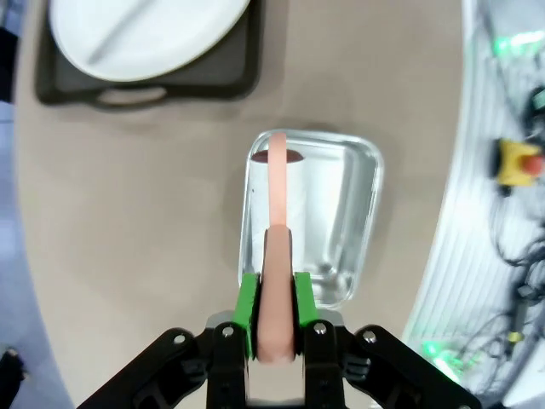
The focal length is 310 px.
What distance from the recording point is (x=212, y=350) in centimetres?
9.7

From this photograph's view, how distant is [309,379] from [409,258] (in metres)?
0.337

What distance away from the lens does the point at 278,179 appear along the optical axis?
19.2 centimetres

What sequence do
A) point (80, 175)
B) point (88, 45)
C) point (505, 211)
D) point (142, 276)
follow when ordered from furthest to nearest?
1. point (505, 211)
2. point (142, 276)
3. point (80, 175)
4. point (88, 45)

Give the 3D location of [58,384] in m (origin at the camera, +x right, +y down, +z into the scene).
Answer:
(-1.547, 1.269, 1.594)

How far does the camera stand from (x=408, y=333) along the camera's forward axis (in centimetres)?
57.8

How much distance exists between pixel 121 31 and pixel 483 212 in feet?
2.167

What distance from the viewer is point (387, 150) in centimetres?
33.3

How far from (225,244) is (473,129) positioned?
18.70 inches

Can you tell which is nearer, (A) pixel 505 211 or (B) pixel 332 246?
(B) pixel 332 246

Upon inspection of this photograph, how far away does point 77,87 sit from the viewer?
30.8 cm

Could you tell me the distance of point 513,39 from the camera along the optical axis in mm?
388

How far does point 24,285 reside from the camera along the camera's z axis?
1.376 m

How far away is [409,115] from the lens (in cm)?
32.0

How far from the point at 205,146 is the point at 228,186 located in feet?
0.168

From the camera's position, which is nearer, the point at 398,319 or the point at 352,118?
the point at 352,118

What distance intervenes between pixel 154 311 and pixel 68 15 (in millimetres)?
408

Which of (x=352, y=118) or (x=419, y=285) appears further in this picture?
(x=419, y=285)

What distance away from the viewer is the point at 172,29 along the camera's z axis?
10.81 inches

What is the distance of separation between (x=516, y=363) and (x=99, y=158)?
3.618ft

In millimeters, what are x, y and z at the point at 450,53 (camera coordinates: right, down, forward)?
(216, -189, 295)

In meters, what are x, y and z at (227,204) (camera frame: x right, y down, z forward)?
(-0.050, -0.005, 0.353)

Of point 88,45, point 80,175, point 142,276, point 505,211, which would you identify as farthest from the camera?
point 505,211
